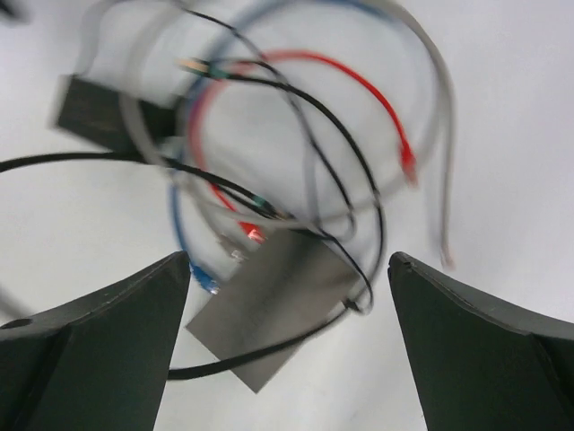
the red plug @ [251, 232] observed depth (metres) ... 0.363
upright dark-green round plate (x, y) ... not found
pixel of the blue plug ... [206, 280]
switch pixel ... [278, 305]
